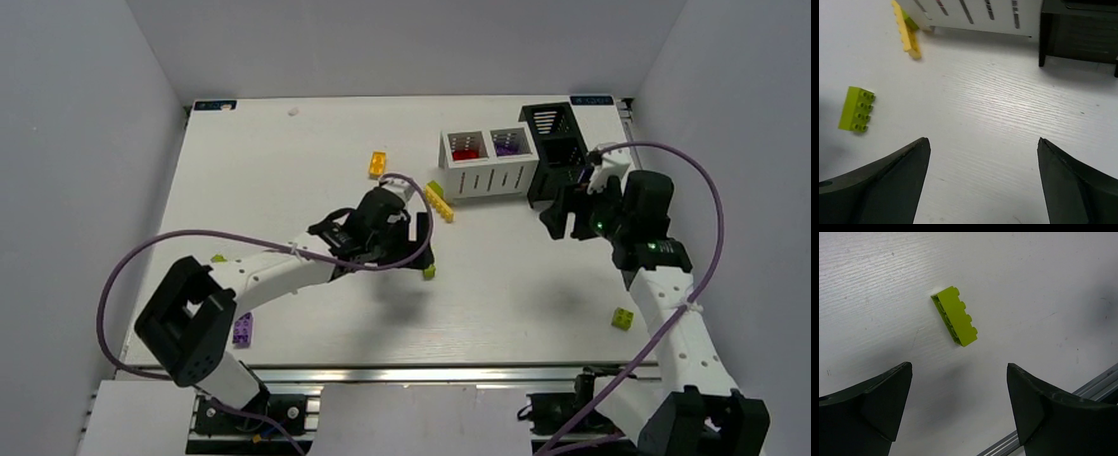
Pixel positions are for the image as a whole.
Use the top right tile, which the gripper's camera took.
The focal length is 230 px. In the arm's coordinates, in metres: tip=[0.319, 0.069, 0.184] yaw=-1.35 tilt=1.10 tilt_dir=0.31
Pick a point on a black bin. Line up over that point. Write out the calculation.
Black bin: at (1100, 14)
Spot straight below the gripper: (1010, 156)
Gap right in the picture ≈ 0.088 m
Gap up in the picture ≈ 0.107 m
Picture right, in the arm's axes = (cos(yaw), sin(yaw)) = (cos(-1.35), sin(-1.35)) = (0.219, -0.976)
Picture up, in the arm's axes = (-sin(yaw), cos(yaw)) = (0.976, 0.219)
Move = gap right × picture right + gap up × picture up = 0.088 × (0.219, -0.976) + 0.107 × (0.976, 0.219) = (0.124, -0.062) m
New position = tip + move = (0.319, 0.069) + (0.124, -0.062) = (0.443, 0.007) m
Distance to move = √(0.124² + (-0.062)²) = 0.139 m
Already lined up (within 0.02 m)? 0.139 ≥ 0.02, so no
